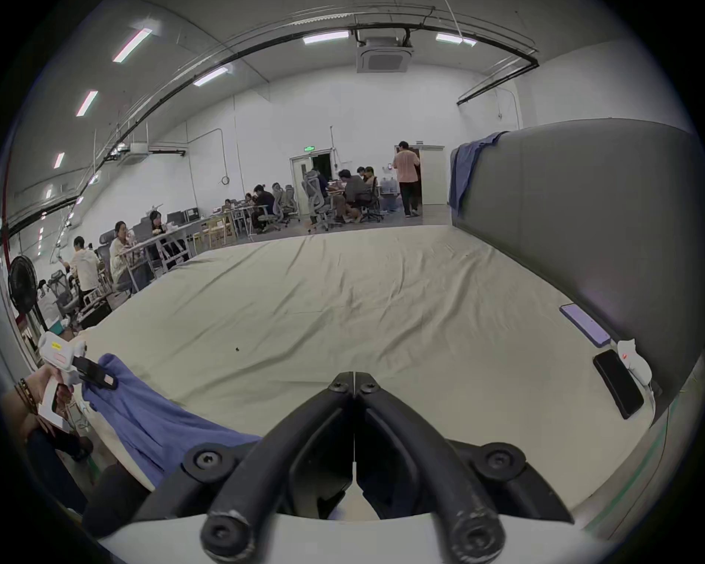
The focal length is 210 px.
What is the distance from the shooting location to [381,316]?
0.47 m

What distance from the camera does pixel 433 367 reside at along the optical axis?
0.32 meters

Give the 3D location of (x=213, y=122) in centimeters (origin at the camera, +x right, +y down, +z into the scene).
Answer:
(-531.7, -607.6, 532.0)

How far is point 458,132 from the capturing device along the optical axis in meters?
5.42

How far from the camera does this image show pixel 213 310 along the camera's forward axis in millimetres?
577

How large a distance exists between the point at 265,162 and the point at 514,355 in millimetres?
7991

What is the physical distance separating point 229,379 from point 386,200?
6.07 m

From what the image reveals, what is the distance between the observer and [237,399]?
0.943ft

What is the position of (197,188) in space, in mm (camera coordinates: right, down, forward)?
(-6243, -3767, 6480)

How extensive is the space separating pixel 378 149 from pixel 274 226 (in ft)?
13.71

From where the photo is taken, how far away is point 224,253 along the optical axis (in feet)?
4.07

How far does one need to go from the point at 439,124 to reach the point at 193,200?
31.920ft

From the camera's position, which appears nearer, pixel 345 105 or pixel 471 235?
pixel 471 235

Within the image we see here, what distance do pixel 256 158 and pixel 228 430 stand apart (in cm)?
808.8

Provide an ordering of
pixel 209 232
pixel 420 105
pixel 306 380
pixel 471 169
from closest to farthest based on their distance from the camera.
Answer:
pixel 306 380 → pixel 471 169 → pixel 209 232 → pixel 420 105

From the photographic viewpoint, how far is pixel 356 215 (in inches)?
168.70

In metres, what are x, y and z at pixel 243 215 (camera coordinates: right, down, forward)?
(-2.792, -1.701, 4.760)

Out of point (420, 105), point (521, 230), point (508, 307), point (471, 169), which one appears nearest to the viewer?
point (508, 307)

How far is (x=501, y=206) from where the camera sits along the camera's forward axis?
26.93 inches

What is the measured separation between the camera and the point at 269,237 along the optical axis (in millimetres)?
4278

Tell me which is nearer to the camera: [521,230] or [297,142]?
[521,230]

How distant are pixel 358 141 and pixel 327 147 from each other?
101.0 cm

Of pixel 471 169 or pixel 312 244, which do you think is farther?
pixel 312 244
